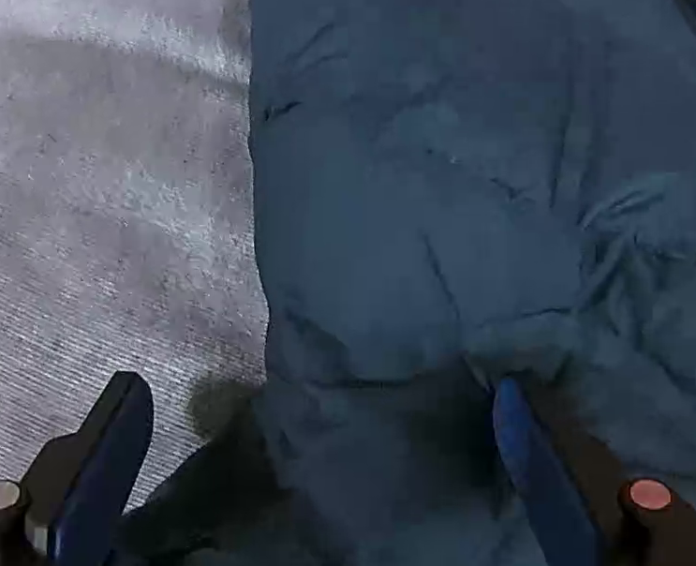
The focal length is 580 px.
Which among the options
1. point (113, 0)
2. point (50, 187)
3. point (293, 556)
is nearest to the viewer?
point (293, 556)

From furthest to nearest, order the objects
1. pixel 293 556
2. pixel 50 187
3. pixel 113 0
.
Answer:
1. pixel 113 0
2. pixel 50 187
3. pixel 293 556

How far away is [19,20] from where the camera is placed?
15.4 cm

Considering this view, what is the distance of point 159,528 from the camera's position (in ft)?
0.391

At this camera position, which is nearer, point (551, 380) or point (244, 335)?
point (551, 380)

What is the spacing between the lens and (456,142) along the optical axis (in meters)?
0.127

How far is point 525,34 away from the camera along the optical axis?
0.469 ft

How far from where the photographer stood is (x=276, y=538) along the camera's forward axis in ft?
0.396

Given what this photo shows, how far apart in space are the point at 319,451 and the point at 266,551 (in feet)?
0.090

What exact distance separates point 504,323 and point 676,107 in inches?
3.55

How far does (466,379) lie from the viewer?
123 millimetres

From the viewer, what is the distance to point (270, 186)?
127 mm

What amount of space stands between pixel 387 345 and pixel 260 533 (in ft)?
0.170

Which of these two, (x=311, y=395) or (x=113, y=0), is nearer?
(x=311, y=395)

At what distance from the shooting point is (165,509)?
0.120 metres

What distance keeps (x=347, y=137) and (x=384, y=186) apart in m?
0.014

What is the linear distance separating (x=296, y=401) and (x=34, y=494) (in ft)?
0.204

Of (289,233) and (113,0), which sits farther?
(113,0)

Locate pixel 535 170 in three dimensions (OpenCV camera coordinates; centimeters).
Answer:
(4.4, -2.6, 12.8)

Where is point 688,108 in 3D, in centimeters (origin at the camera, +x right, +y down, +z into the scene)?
(10.4, -5.0, 14.7)

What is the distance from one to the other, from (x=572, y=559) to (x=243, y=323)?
0.097 m

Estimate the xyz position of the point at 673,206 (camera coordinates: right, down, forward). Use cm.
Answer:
(8.4, -1.8, 13.1)

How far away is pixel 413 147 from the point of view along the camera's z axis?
0.126 metres
